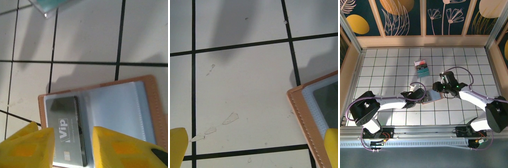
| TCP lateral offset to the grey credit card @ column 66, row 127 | left 0.6 cm |
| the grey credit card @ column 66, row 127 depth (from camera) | 19.1 cm |
